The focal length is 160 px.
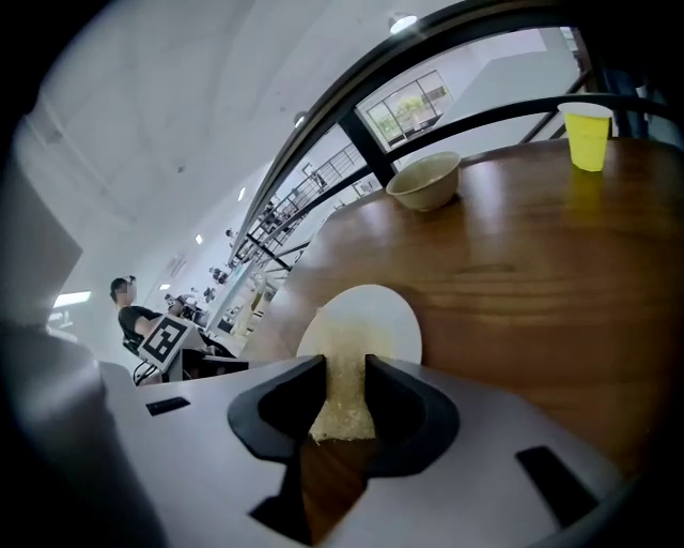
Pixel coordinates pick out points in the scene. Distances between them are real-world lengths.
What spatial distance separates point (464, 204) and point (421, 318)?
6.43 inches

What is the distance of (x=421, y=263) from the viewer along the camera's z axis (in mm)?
170

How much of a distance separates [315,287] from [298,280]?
87 millimetres

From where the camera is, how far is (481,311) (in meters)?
0.10

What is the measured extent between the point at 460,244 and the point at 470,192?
0.344 ft

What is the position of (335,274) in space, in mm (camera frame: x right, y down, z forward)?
(-17, -3, 273)

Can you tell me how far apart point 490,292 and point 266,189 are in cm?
87.2

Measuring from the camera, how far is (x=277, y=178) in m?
0.59

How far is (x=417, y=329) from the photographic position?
0.417 feet

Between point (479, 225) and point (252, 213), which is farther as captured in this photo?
point (252, 213)

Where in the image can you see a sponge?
(342, 412)

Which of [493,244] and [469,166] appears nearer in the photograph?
[493,244]

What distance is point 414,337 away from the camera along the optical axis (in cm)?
12.6

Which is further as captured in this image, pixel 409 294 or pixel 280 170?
pixel 280 170

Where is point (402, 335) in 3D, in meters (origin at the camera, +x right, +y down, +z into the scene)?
(0.049, 0.050, 0.129)

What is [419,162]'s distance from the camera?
0.730 feet

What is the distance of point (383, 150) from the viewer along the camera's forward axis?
366 mm

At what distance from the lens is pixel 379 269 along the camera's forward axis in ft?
0.69
